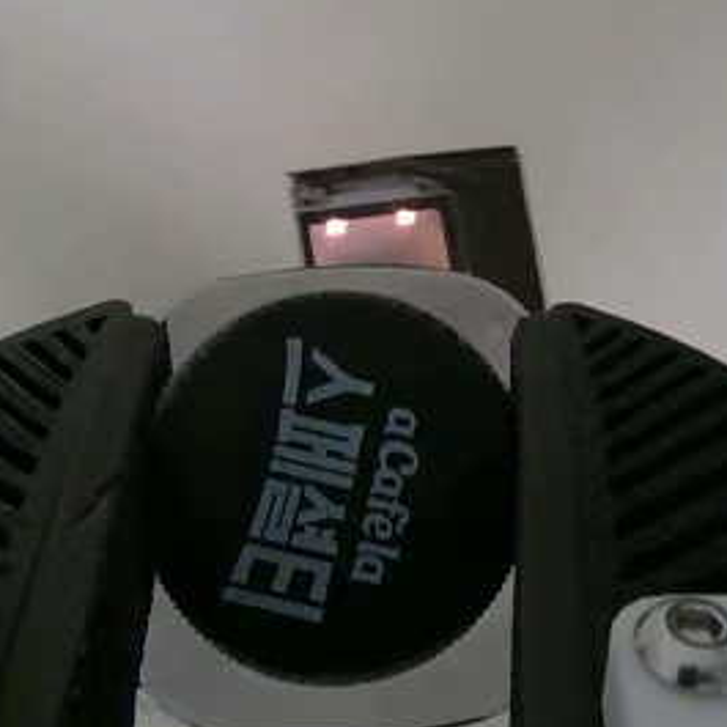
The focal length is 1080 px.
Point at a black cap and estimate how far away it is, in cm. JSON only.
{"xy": [333, 459], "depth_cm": 10.7}
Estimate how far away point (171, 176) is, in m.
0.30
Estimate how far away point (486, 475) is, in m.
0.11
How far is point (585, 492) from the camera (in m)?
0.09
